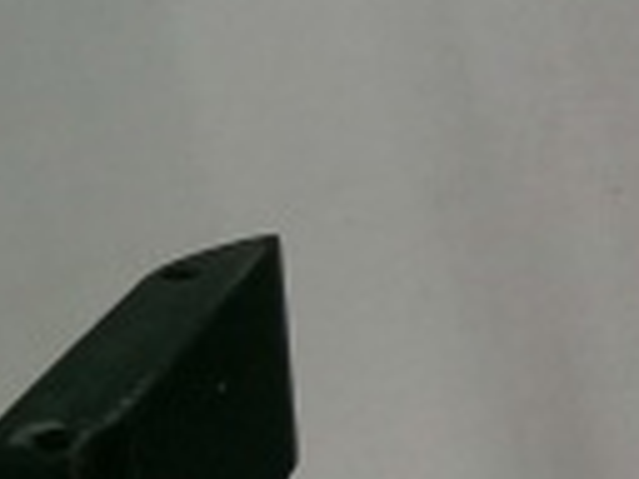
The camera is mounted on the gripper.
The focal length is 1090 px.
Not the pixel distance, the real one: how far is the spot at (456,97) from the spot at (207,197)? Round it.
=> Roughly 6 cm.
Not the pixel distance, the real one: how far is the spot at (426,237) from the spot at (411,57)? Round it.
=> Roughly 4 cm.
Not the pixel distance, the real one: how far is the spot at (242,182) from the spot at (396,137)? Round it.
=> Roughly 3 cm.
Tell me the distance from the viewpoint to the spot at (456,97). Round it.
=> Looks like 23 cm.
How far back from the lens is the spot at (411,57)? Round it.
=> Somewhere near 24 cm.
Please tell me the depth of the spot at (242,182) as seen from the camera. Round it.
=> I'd estimate 24 cm.
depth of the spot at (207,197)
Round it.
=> The depth is 24 cm.
